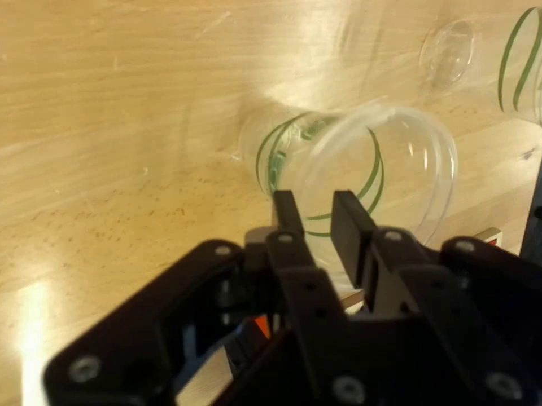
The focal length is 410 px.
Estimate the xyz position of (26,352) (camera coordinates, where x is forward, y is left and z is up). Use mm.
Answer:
(270, 163, -100)

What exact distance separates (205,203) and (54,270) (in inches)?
4.20

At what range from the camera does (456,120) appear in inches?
14.69

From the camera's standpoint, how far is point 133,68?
0.243 metres

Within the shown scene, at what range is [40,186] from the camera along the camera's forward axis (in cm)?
24.1

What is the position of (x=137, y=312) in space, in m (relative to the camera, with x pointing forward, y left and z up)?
(0.091, 0.030, -0.025)

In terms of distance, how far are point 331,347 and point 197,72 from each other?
22.0 centimetres

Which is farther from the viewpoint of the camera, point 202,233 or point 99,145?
point 202,233

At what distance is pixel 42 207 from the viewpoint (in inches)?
9.64

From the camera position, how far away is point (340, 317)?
86 millimetres

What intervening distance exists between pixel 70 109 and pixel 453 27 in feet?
0.957

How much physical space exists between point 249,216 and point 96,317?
0.424 feet

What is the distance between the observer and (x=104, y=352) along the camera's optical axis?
0.080 m

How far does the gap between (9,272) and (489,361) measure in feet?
0.872

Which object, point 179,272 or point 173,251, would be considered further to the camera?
point 173,251

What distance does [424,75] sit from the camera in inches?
13.38

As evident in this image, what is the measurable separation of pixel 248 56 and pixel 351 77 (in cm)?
8.5

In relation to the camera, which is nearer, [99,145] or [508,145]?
[99,145]

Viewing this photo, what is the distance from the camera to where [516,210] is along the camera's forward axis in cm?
46.7

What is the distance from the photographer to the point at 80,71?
9.08 inches

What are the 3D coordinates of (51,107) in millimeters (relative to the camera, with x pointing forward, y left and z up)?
(230, 125, 54)

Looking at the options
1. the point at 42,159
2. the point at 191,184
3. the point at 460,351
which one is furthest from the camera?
the point at 191,184

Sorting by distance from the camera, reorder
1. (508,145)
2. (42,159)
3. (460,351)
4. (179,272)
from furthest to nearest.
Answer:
(508,145), (42,159), (179,272), (460,351)
